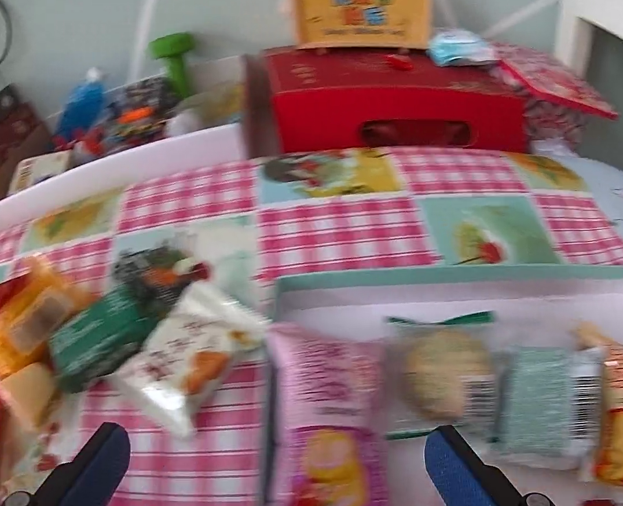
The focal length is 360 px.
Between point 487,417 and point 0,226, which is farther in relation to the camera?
point 0,226

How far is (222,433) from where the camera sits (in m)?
0.174

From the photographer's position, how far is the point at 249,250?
0.259 m

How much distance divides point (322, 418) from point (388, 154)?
0.843 ft

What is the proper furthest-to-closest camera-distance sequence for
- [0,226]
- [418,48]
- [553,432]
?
[418,48]
[0,226]
[553,432]

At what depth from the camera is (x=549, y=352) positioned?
15.3cm

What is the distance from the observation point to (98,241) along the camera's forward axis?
0.891ft

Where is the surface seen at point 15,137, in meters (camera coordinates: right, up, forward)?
(-0.521, 0.248, 0.463)

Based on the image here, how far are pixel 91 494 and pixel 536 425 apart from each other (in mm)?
181

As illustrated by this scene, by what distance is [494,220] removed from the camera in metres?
0.271

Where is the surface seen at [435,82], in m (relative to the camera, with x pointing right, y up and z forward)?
(0.159, 0.222, 0.398)

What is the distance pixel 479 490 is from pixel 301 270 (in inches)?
7.63

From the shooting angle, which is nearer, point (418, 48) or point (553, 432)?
point (553, 432)

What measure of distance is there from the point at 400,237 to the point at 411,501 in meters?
0.180

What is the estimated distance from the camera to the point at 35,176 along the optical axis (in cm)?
41.2

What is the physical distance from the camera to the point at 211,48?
0.529 metres

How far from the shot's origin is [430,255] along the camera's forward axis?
25.2 centimetres

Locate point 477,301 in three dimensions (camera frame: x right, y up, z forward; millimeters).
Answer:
(112, -28, 220)

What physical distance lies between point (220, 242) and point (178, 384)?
0.120m

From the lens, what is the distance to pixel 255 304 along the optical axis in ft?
0.762

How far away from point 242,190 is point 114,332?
0.521 feet

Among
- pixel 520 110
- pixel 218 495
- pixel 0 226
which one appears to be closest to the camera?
pixel 218 495
